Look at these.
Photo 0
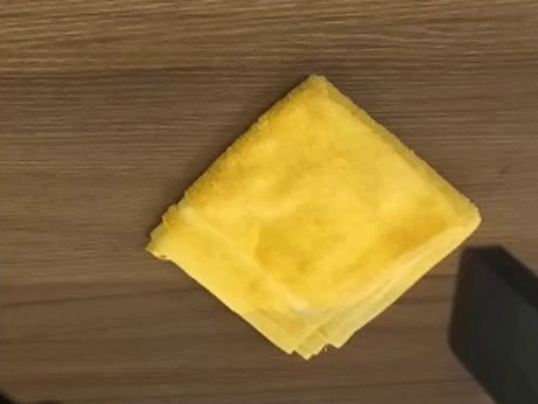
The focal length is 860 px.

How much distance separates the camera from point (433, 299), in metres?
0.695 metres.
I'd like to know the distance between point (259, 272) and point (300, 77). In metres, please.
0.146 metres.
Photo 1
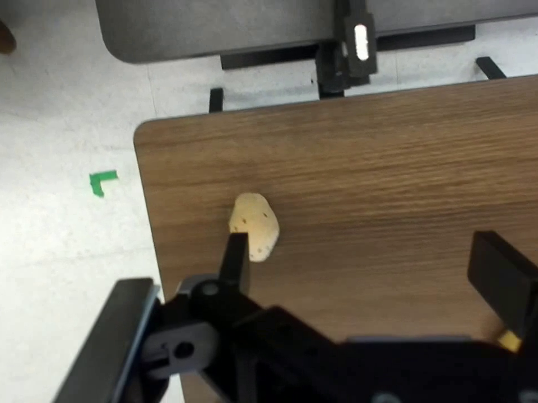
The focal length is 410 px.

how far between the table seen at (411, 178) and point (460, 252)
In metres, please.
0.082 metres.
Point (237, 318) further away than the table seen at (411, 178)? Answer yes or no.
No.
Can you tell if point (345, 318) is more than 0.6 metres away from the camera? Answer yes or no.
No.
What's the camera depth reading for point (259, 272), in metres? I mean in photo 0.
0.646 metres.
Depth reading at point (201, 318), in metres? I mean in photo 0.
0.681 metres.
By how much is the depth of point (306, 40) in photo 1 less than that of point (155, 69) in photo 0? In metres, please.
0.325 metres.
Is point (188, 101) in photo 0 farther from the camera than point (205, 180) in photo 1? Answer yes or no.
Yes.
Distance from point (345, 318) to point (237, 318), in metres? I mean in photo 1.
0.292 metres.
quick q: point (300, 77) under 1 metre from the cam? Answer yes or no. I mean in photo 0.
Yes.
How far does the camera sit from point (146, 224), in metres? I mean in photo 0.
0.643 metres.
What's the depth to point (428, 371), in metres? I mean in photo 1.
0.078 metres.
